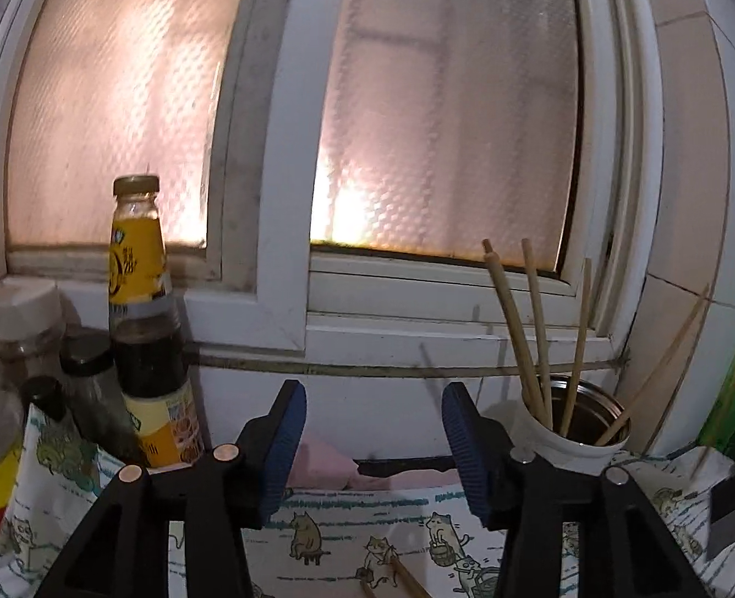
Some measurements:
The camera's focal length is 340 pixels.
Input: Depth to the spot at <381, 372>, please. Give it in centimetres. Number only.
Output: 28.0
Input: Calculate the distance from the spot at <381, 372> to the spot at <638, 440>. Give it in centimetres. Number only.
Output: 31.4
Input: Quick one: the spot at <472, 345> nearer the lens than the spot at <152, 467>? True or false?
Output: false
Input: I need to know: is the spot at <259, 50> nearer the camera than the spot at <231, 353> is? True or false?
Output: true
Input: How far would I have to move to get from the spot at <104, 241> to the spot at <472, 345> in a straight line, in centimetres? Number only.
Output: 36.5
